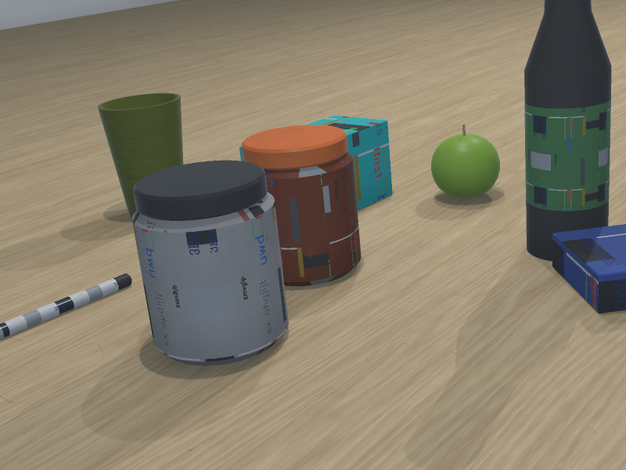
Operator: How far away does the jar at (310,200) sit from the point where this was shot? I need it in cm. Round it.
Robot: 61 centimetres.
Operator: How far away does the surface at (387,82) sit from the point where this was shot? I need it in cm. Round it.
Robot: 141 centimetres.
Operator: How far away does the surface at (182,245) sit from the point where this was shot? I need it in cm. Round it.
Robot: 50 centimetres.
